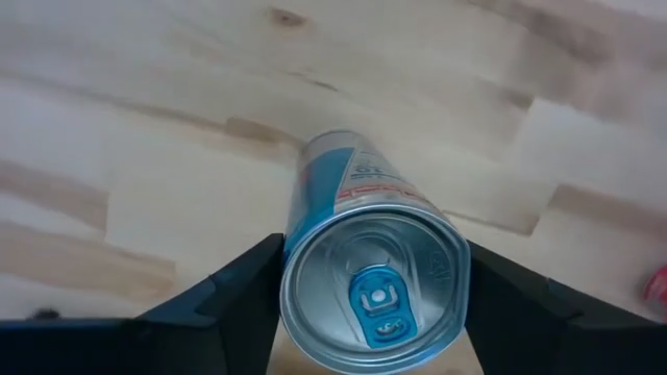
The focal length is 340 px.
Q1. fingertips to the blue-and-silver can located at column 373, row 285, full move in tool frame pls
(in mm) No need to be exact. Positive means left and down and forward.
A1. +0, +1, -18

